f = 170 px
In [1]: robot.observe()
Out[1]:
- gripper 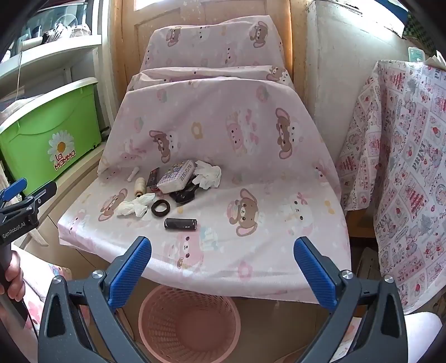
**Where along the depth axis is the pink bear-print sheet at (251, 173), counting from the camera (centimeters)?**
about 34.2 cm

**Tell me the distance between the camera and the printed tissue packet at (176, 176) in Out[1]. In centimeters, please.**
about 29.6 cm

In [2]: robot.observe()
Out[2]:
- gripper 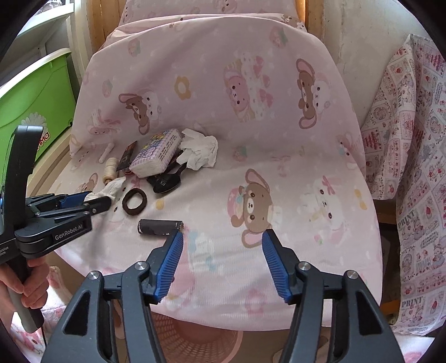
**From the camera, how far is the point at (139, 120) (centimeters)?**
about 25.5 cm

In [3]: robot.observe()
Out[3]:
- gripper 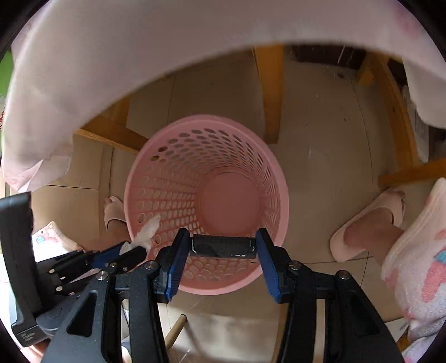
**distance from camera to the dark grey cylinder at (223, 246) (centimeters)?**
about 11.7 cm

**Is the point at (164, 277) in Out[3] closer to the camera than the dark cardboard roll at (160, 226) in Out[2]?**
yes

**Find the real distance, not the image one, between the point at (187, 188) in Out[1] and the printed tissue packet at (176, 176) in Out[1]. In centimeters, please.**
about 3.4 cm

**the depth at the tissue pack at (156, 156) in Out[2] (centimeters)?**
about 19.5 cm

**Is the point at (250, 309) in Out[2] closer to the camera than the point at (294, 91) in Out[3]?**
yes

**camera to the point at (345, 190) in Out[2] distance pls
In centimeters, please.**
about 19.4 cm

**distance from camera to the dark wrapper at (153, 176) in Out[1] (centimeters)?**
about 33.3 cm

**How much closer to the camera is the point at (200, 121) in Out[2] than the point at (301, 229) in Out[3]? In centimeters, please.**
13.0 cm

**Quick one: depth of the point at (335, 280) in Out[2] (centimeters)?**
about 6.3 cm

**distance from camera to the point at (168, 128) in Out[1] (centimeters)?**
about 32.8 cm

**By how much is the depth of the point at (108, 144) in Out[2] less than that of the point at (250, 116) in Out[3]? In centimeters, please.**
13.8 cm

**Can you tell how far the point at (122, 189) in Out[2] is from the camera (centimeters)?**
about 21.3 cm

